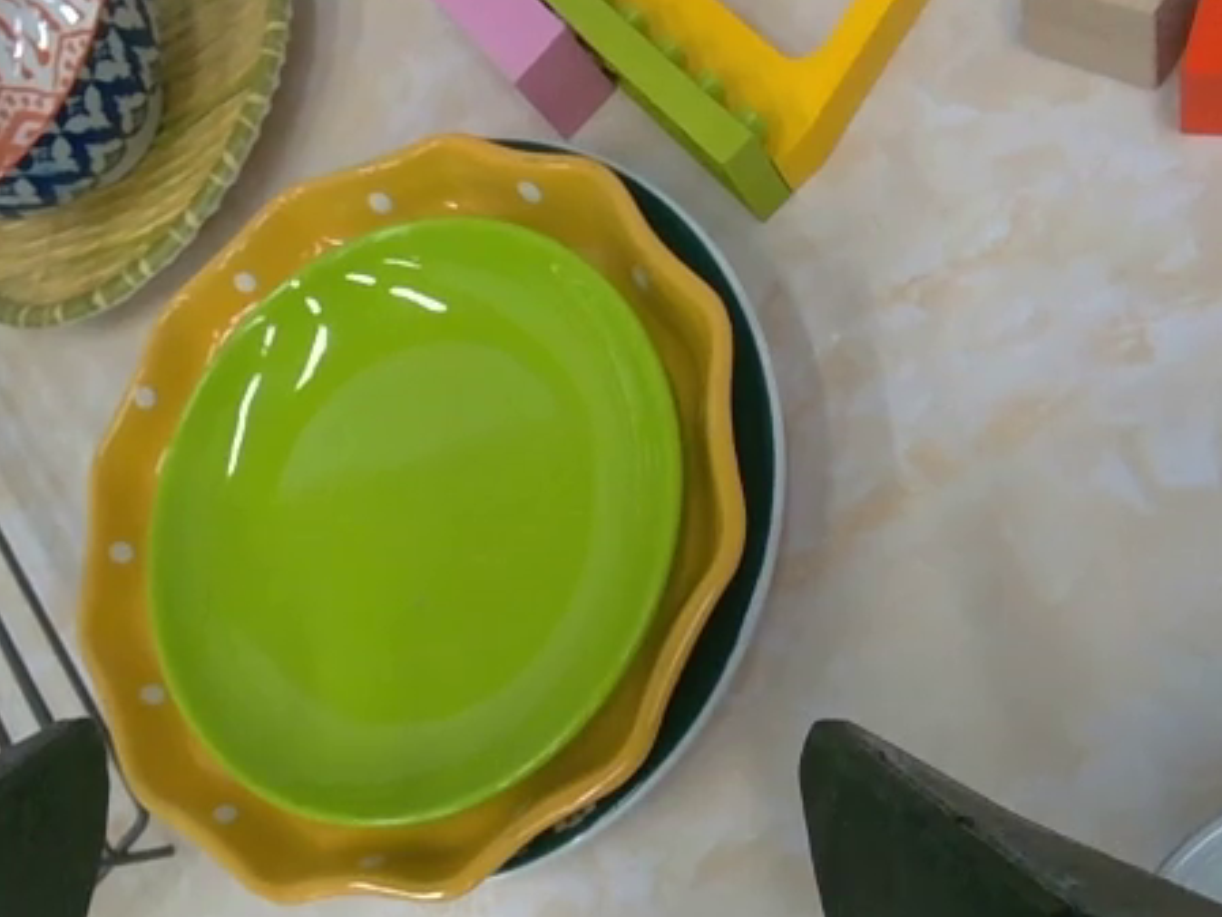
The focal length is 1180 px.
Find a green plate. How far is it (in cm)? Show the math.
Pixel: (423, 466)
Endpoints: (275, 802), (555, 242)
Apparent size = √((555 - 275)² + (802 - 242)²) = 626 px
Physical size ≈ 14.8 cm
Depth = focal length · physical size / apparent size = 1180 · 14.8 / 626 = 27.9 cm
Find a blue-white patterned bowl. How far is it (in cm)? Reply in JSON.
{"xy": [47, 31], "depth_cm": 41.1}
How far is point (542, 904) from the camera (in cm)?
29.5
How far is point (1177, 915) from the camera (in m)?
0.08
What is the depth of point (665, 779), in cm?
28.4
